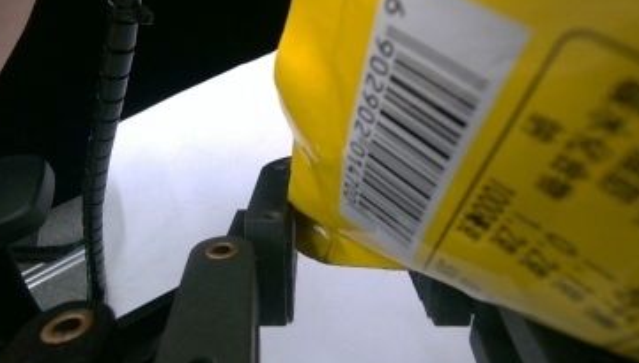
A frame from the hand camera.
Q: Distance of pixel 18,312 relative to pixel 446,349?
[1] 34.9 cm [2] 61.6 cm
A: 1
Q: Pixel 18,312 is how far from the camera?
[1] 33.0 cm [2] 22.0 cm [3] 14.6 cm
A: 1
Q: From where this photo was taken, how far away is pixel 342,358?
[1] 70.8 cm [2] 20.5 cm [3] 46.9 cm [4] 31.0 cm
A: 2
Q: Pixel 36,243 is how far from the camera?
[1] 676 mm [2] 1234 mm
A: 2
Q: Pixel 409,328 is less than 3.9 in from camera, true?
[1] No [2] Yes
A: 1
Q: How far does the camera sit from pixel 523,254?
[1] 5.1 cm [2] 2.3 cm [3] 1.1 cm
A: 1
